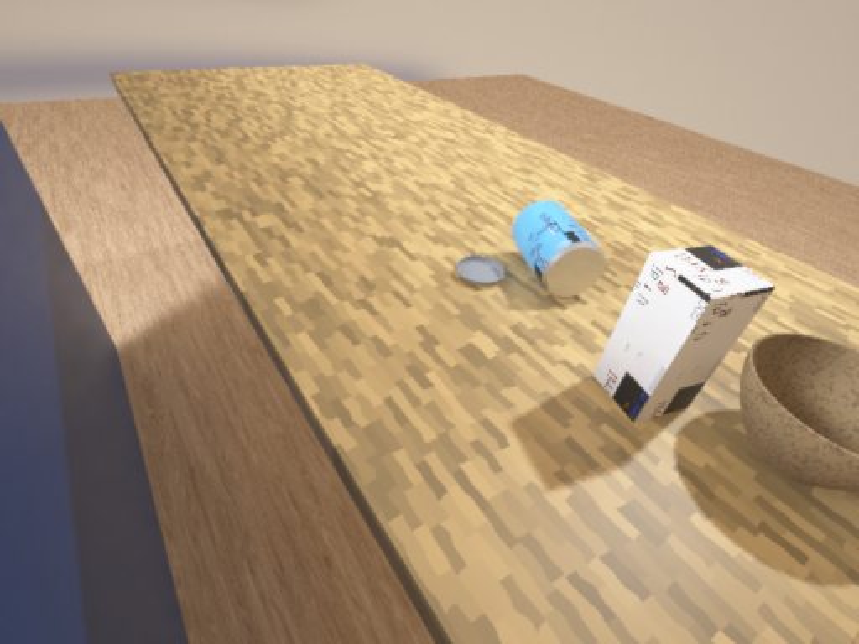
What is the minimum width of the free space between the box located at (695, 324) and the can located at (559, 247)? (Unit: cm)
~10.7 centimeters
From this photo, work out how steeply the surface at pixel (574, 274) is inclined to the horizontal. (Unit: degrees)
~90°
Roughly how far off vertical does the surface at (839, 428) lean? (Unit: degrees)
~34°
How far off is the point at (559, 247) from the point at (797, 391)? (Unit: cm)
~25.0 centimeters
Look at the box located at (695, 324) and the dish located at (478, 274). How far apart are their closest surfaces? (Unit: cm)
~15.4 centimeters
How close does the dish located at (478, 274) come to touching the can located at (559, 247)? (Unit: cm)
~2.8 centimeters
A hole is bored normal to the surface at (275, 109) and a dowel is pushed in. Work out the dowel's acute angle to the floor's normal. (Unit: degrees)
~0°
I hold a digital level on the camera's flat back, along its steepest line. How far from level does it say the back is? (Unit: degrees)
~50°
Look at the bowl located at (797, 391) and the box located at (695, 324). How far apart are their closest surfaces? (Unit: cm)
~1.5 centimeters
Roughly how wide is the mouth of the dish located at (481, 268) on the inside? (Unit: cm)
~5.7 centimeters
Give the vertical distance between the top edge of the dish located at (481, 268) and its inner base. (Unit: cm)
~0.7 centimeters
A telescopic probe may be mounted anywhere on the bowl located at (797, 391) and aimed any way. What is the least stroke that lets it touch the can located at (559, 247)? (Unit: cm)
~16.5 centimeters
